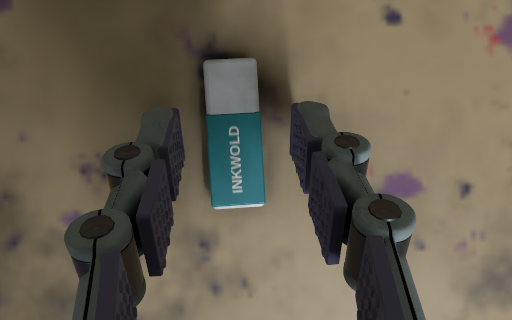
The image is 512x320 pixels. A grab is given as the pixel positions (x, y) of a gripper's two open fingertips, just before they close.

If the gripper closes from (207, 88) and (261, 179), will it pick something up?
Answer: No

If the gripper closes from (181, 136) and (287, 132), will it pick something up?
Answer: Yes

